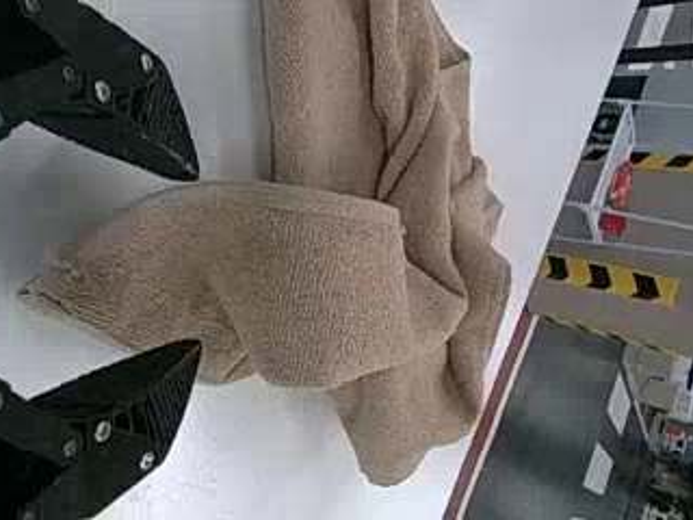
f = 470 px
### Tell me how far into the scene the spot at pixel x=624, y=492 sits, measured from the camera.
8.595 meters

### How far does the spot at pixel x=497, y=449 lie from the point of view of this shot?
3.020 meters

### The spot at pixel x=668, y=495 or the spot at pixel x=89, y=202: which one is farther away from the camera?
the spot at pixel x=668, y=495

